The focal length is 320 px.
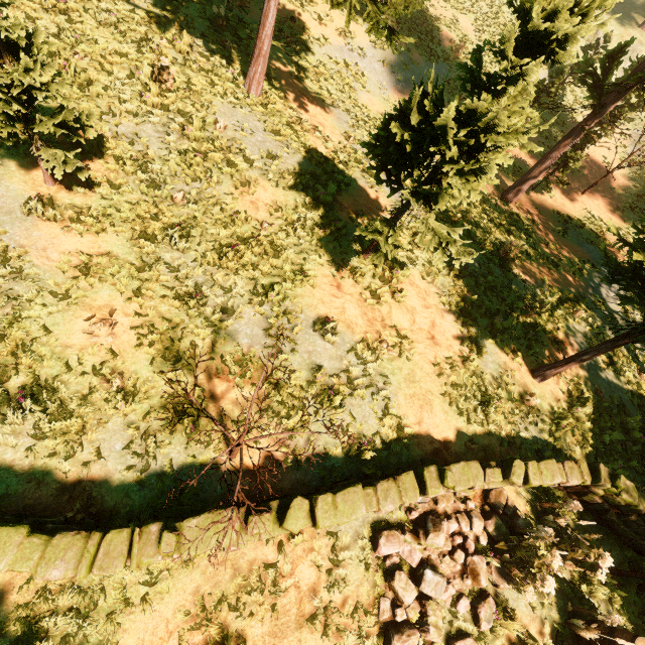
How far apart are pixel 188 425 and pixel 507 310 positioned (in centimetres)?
1010

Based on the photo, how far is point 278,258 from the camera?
816 cm

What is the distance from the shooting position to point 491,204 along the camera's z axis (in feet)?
50.7

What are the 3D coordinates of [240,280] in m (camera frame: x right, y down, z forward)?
(-1.93, -0.98, 7.57)

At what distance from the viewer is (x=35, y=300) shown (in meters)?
5.82

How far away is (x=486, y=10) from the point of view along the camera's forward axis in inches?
993

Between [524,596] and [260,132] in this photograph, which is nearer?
[524,596]

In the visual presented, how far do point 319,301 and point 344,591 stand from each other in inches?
221

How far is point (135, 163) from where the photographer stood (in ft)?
25.9

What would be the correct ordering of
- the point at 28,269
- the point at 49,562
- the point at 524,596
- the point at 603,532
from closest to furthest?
the point at 49,562 → the point at 28,269 → the point at 524,596 → the point at 603,532

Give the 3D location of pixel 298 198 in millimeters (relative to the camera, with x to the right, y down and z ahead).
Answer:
(-691, -3633, 9414)

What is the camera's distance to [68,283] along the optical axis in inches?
243

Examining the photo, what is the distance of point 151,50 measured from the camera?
9.75 meters

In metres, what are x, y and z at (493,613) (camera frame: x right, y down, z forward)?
(3.10, 5.27, 5.84)

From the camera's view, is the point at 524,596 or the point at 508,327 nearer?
the point at 524,596

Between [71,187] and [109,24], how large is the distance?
638cm

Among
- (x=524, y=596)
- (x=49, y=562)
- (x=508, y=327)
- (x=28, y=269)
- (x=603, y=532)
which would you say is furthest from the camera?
(x=508, y=327)

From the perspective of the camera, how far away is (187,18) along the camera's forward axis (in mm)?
11258

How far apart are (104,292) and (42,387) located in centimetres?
198

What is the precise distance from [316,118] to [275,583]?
1420 centimetres

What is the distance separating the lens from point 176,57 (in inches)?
403

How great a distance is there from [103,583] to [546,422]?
10.1 metres

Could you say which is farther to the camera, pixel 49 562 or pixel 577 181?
pixel 577 181
